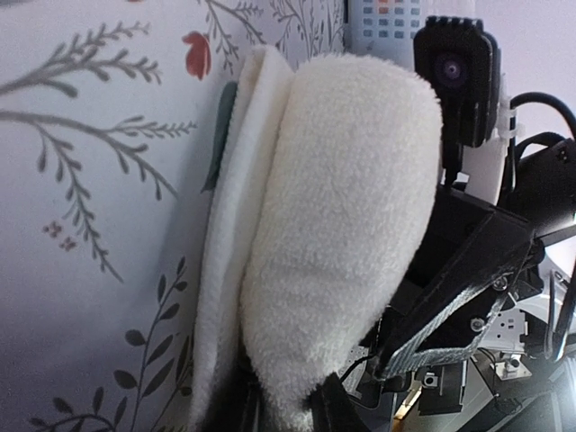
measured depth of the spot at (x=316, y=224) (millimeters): 70
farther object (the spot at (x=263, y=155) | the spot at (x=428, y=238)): spot at (x=428, y=238)
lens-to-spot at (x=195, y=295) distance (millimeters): 78
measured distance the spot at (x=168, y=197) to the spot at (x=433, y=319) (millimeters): 77
